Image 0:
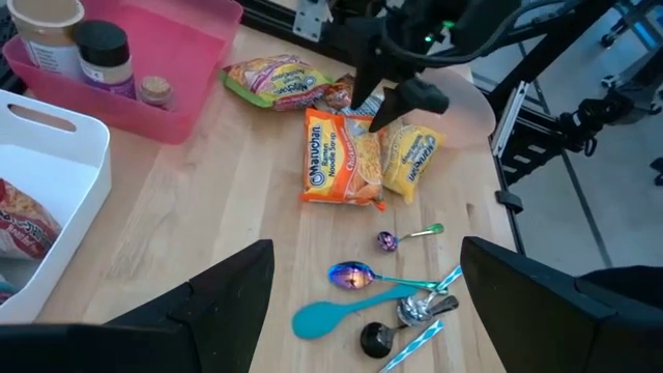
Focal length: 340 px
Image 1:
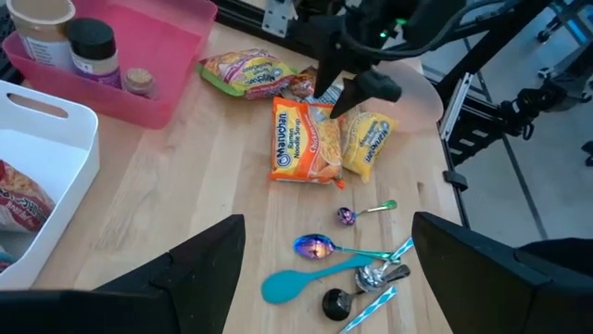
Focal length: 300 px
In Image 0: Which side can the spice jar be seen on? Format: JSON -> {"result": "left"}
